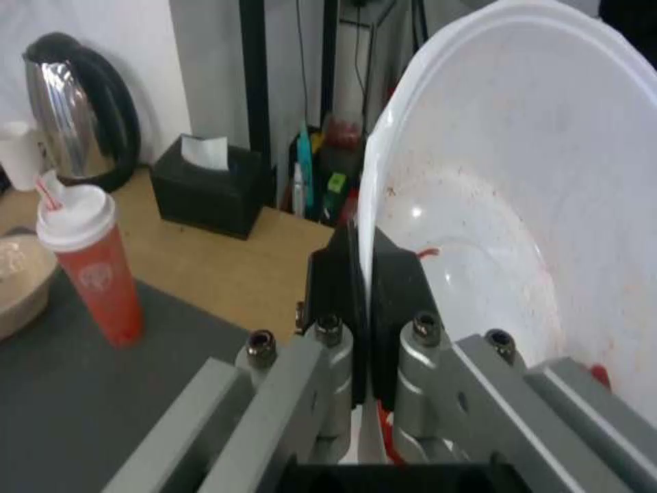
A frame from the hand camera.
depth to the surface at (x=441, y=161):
19.0 centimeters
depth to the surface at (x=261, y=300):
62.0 centimeters
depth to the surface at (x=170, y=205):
69.4 centimeters
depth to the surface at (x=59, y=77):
63.3 centimeters
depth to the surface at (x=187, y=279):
63.2 centimeters
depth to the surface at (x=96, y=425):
46.1 centimeters
